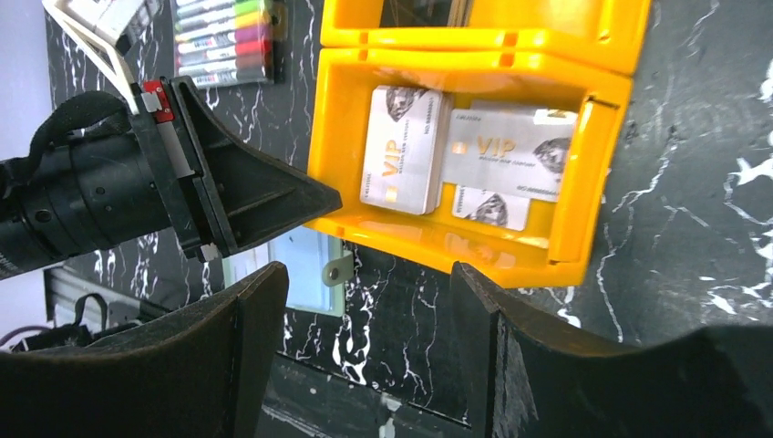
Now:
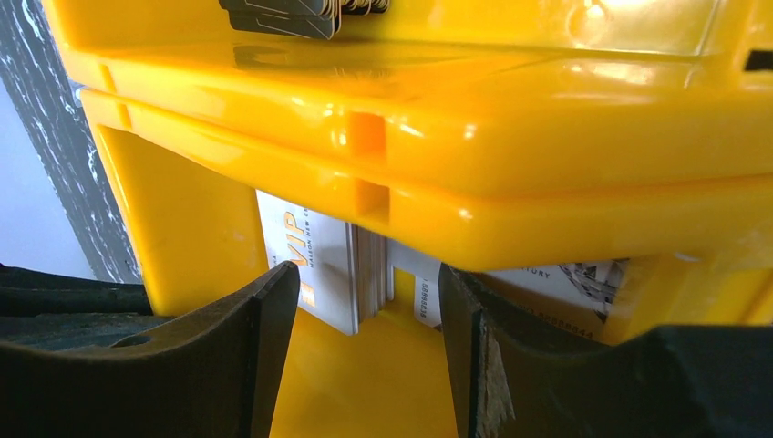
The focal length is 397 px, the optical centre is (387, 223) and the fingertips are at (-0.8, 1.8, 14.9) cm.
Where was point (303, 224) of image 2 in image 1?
[401, 146]
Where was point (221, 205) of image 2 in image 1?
[353, 128]
